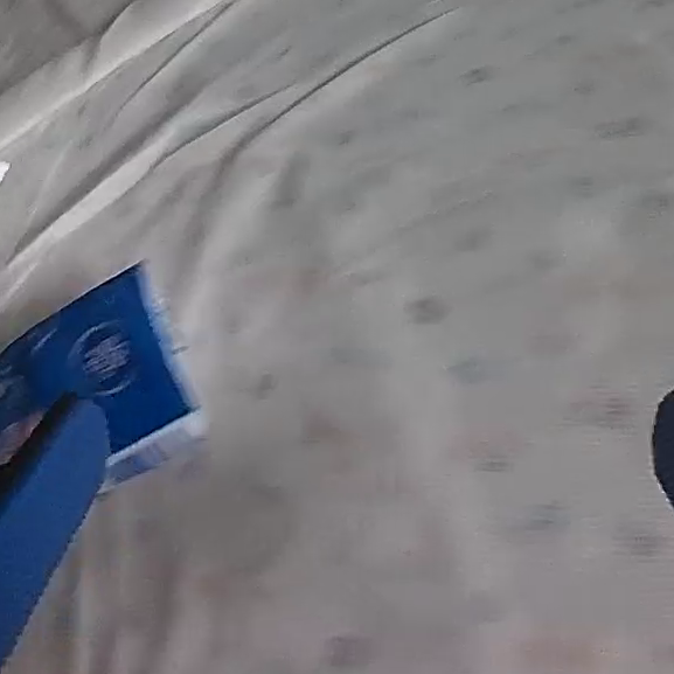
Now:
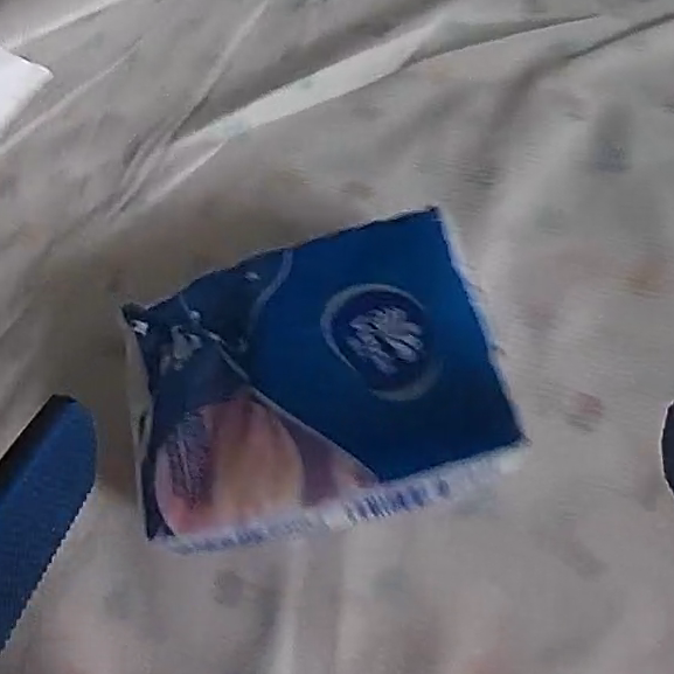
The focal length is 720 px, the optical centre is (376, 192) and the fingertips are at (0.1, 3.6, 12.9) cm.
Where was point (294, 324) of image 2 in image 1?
[54, 360]
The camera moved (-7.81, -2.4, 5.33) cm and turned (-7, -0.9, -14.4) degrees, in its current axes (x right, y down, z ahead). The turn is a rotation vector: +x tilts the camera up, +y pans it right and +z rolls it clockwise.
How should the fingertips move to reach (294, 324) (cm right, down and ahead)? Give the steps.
Same point in image 1: (54, 360)
Lens distortion: too large to triangulate
Depth by eye ≈ 13.6 cm
Right of the camera = (x − centre x) × depth / focal length = (294 − 376) × 13.6 / 720 = -1.5 cm
Down from the camera = (y − centre y) × depth / focal length = (324 − 192) × 13.6 / 720 = 2.5 cm
From the fingertips = (right, down, depth) − fingertips = (-1.5, 2.5, 13.6) − (0.1, 3.6, 12.9) = (-1.6, -1.1, 0.7) cm
Between the fingers? maybe
